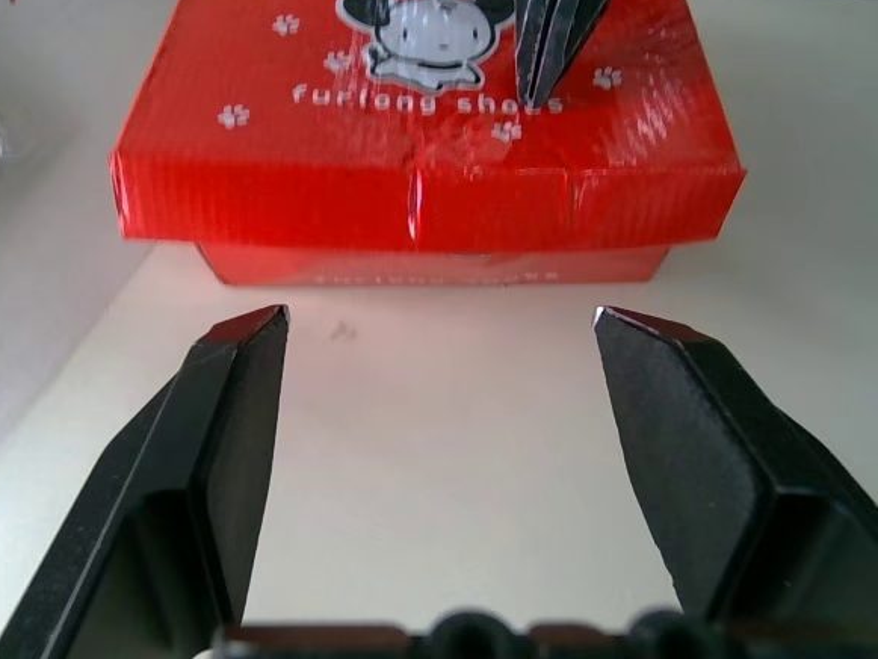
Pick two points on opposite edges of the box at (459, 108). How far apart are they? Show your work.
Physical size ≈ 19.8 cm
Endpoints: (133, 108), (721, 108)
Size in the image = 721 - 133 = 588 px
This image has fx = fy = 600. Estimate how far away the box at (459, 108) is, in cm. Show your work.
Depth = focal length × physical size / size in the image = 600 × 19.8 / 588 = 20.2 cm
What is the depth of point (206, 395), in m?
0.07
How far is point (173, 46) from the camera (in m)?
0.22
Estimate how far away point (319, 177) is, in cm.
18.9
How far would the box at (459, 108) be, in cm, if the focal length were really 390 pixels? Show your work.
Depth = focal length × physical size / size in the image = 390 × 19.8 / 588 = 13.1 cm
